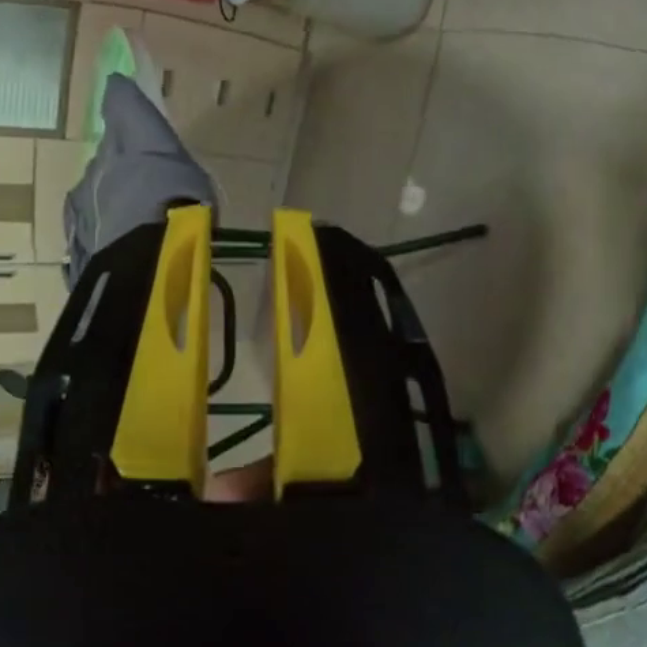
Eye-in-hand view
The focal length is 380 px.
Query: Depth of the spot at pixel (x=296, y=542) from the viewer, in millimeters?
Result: 50 millimeters.
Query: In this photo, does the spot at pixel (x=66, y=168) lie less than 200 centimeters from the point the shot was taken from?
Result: Yes.
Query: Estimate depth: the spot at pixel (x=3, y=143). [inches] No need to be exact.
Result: 36 inches.
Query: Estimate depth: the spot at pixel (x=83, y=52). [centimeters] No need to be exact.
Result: 88 centimeters.
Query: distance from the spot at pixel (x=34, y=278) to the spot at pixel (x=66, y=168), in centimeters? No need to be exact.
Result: 49 centimeters.
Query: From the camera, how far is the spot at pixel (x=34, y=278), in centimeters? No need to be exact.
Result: 124 centimeters.
